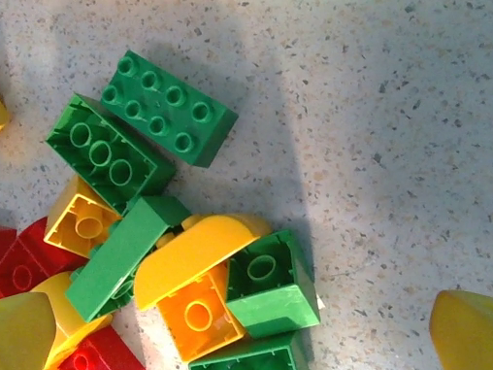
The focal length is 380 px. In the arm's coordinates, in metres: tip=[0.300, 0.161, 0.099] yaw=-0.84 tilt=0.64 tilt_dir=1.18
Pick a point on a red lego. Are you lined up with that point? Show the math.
Red lego: pixel (103, 366)
Spot straight below the gripper: (290, 272)
Gap right in the picture ≈ -0.096 m
Gap up in the picture ≈ -0.050 m
Picture right, in the arm's axes = (cos(yaw), sin(yaw)) = (cos(-0.84), sin(-0.84)) = (0.667, -0.745)
Picture up, in the arm's axes = (-sin(yaw), cos(yaw)) = (0.745, 0.667)
Move = gap right · picture right + gap up · picture up = -0.096 · (0.667, -0.745) + (-0.050) · (0.745, 0.667) = (-0.101, 0.038) m
New position = tip + move = (0.300, 0.161) + (-0.101, 0.038) = (0.199, 0.199) m
Length of the move = √((-0.101)² + 0.038²) = 0.108 m
Lined up (within 0.02 m)? 0.108 ≥ 0.02, so no
